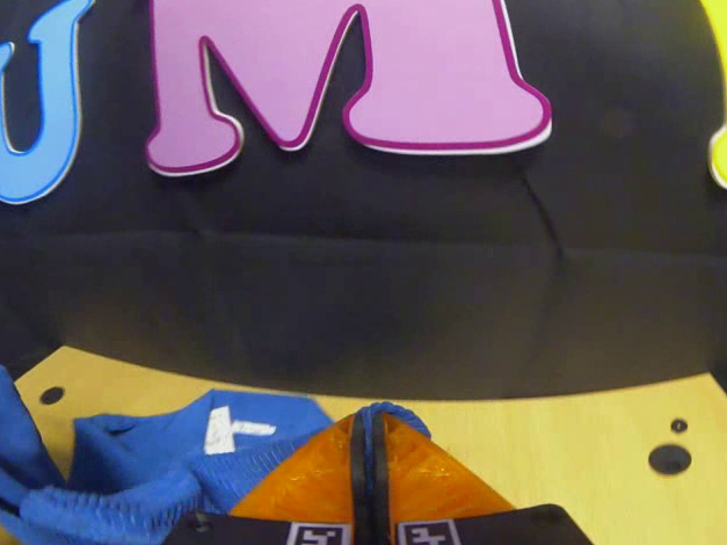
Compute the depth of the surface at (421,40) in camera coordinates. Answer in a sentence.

The range from the camera to the surface at (421,40) is 21.2 cm.

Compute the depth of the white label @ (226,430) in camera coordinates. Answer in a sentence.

The range from the camera to the white label @ (226,430) is 38.0 cm.

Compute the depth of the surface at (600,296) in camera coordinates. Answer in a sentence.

The range from the camera to the surface at (600,296) is 30.5 cm.

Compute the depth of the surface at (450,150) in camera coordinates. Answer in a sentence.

The range from the camera to the surface at (450,150) is 25.3 cm.

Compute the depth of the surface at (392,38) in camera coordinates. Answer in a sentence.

The range from the camera to the surface at (392,38) is 21.4 cm.

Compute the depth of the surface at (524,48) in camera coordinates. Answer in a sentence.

The range from the camera to the surface at (524,48) is 20.2 cm.

